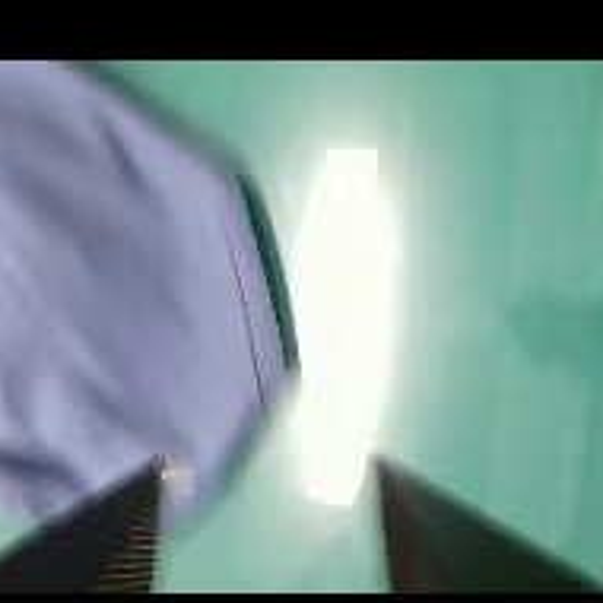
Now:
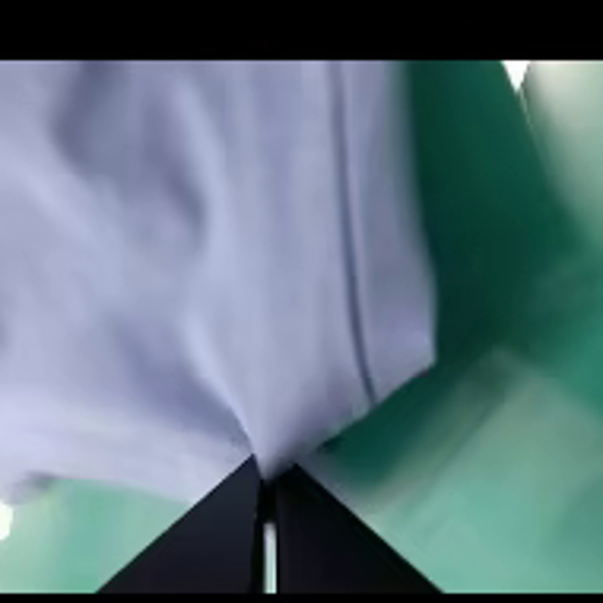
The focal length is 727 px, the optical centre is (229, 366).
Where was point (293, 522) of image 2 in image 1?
on the gripper
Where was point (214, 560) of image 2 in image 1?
on the gripper
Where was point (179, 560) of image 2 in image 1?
on the gripper
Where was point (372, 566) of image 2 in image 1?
on the gripper
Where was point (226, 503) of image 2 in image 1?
on the gripper
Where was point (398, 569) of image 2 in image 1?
on the gripper
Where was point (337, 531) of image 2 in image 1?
on the gripper
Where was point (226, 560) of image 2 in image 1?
on the gripper
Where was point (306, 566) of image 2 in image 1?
on the gripper
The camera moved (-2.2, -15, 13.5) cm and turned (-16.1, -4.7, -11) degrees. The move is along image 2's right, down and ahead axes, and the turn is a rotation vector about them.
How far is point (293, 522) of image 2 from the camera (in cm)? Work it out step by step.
Same point in image 1: it moves with the camera, so can't triangulate
Depth by eye: about 13.2 cm
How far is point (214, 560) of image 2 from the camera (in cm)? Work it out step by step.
Same point in image 1: it moves with the camera, so can't triangulate
Depth by eye: about 11.4 cm
